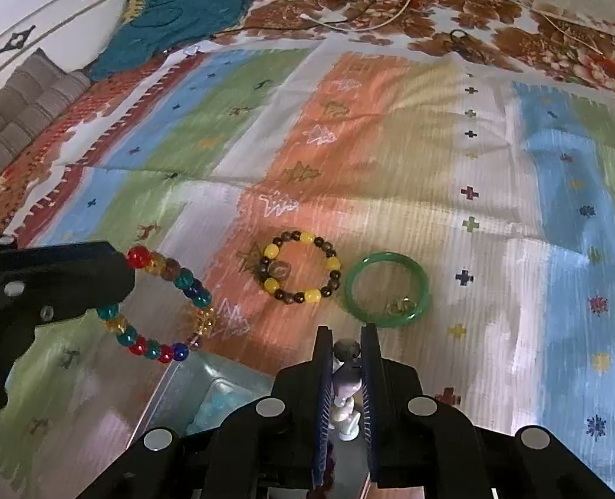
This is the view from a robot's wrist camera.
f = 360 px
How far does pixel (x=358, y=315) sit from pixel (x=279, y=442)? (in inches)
9.1 inches
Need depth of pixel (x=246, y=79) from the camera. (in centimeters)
57.5 centimeters
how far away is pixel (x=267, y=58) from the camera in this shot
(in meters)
0.621 meters
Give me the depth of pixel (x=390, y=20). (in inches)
26.5 inches
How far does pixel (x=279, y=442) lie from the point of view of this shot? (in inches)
2.8 inches
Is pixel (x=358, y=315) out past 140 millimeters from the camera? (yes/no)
Yes
